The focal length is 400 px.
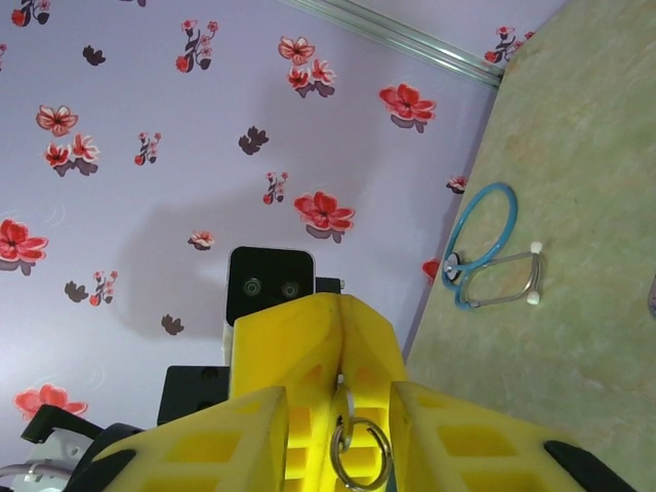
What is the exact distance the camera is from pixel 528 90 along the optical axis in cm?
60.9

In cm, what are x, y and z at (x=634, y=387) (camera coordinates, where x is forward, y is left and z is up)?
(27.2, -21.0, -9.7)

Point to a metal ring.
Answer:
(333, 449)

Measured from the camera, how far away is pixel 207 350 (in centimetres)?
72.7

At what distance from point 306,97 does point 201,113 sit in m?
0.20

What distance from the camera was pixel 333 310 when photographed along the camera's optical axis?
3.74 inches

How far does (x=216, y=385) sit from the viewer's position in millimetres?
156

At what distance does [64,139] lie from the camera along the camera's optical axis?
72.1 centimetres

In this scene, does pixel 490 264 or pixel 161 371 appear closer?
pixel 490 264

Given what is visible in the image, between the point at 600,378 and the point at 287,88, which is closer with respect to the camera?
the point at 600,378

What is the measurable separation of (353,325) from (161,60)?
821mm

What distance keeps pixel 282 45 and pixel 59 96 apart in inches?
16.62

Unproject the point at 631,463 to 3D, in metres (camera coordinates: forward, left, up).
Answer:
(0.256, -0.195, -0.141)

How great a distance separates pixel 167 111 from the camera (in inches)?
29.37

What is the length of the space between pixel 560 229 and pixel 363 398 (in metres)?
0.40

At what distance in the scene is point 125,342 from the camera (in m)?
0.71

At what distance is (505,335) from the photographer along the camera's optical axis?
17.22 inches
